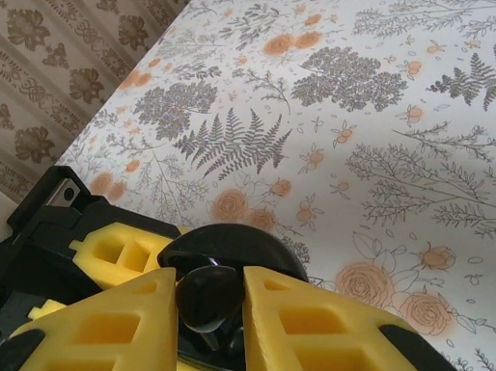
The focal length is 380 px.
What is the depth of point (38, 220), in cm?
14.6
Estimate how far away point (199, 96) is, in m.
0.523
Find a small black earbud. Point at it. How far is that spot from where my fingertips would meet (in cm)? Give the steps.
Where the fingertips would meet: at (210, 285), depth ~ 9.3 cm
Small black earbud: at (208, 295), depth ~ 8.4 cm
Ahead = object depth - fingertip depth = 8.4 - 9.3 = -0.9 cm
Right of the fingertips ~ 0.0 cm
Down from the fingertips ~ -0.1 cm
Distance = sqrt(ahead**2 + right**2 + down**2) = sqrt((-0.9)**2 + 0.0**2 + (-0.1)**2) = 0.9 cm
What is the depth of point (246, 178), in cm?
39.3
